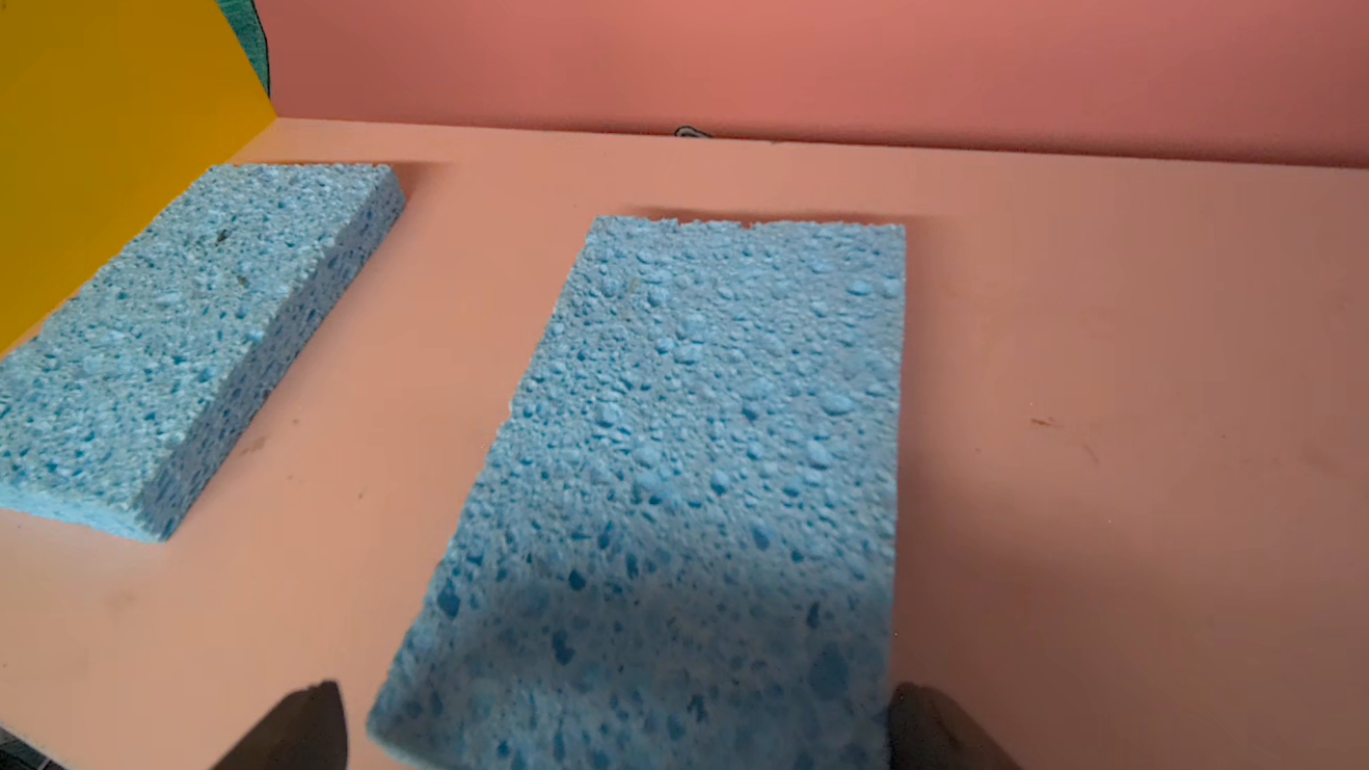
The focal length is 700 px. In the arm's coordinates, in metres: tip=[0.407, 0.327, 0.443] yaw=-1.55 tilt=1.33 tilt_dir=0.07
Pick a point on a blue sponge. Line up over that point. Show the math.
Blue sponge: at (640, 663)
Where the gripper would land: (606, 741)
Error right in the picture ≈ 0.005 m
Error up in the picture ≈ 0.009 m
Picture right, in the arm's axes = (cos(yaw), sin(yaw)) = (cos(-1.55), sin(-1.55)) = (0.021, -1.000)
Picture up, in the arm's axes = (-sin(yaw), cos(yaw)) = (1.000, 0.021)
Move = error right · picture right + error up · picture up = 0.005 · (0.021, -1.000) + 0.009 · (1.000, 0.021) = (0.009, -0.005) m
Goal = tip + move = (0.407, 0.327) + (0.009, -0.005) = (0.416, 0.322) m
Length of the move = √(0.009² + (-0.005)²) = 0.010 m
Lined up already (within 0.02 m)? 0.010 < 0.02, so yes
